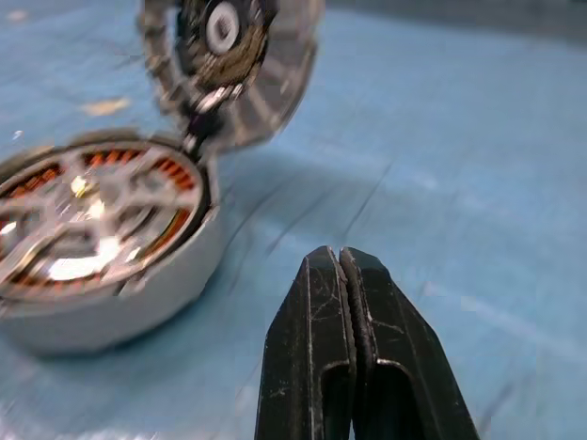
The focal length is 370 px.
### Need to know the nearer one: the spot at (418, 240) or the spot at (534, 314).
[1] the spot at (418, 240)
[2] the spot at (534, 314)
2

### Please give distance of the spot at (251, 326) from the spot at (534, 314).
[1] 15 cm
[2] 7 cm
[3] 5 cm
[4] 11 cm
4

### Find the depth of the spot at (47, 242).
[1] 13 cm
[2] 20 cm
1

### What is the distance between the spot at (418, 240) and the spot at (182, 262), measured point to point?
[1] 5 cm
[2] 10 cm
2

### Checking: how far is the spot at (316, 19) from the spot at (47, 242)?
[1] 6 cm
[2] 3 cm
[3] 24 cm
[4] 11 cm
4

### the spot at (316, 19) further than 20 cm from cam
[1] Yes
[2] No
2

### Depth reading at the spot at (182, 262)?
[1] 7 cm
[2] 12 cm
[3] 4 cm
2

